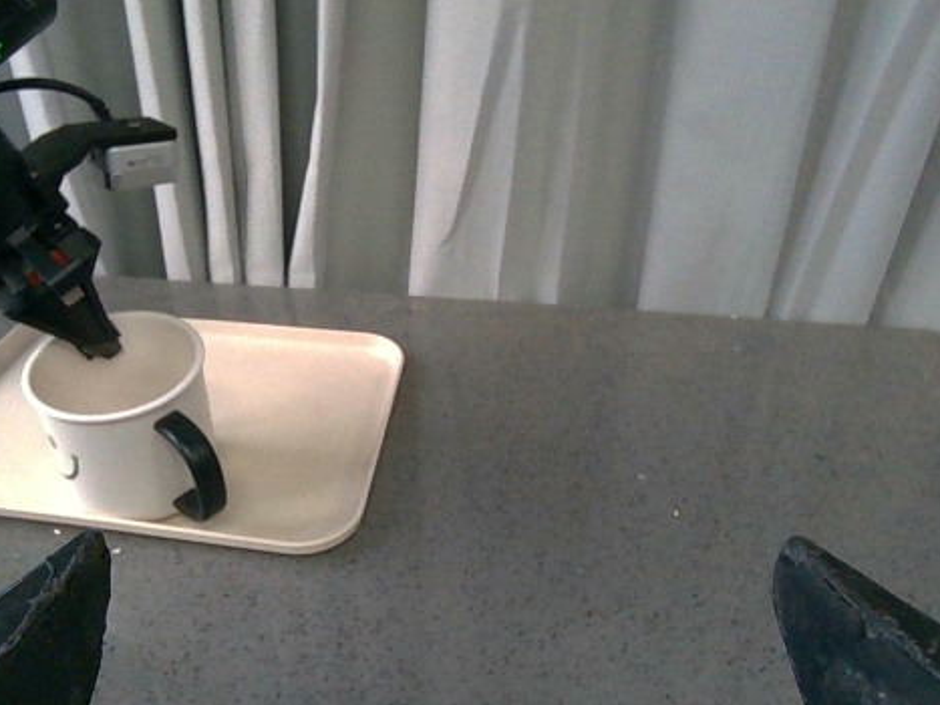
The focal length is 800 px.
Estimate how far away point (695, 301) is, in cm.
65.0
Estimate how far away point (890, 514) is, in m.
0.455
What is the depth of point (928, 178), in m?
0.569
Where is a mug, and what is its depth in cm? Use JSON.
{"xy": [123, 417], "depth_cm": 39.9}
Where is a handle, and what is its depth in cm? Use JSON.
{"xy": [204, 500], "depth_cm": 43.2}
